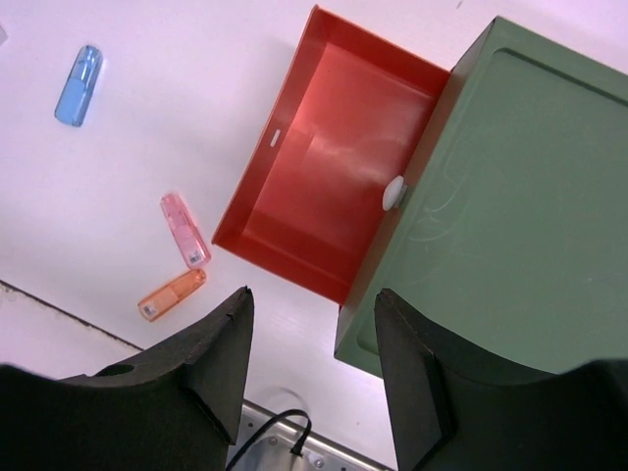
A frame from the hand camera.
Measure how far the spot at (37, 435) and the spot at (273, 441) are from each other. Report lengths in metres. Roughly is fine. 0.45 metres
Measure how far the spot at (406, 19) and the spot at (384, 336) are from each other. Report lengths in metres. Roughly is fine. 0.36 metres
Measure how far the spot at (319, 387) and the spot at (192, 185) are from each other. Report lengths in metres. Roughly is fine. 0.27 metres
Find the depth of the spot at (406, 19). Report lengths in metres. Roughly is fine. 0.38 metres
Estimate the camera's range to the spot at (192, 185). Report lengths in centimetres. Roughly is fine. 42 centimetres
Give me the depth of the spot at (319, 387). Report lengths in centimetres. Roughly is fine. 44 centimetres
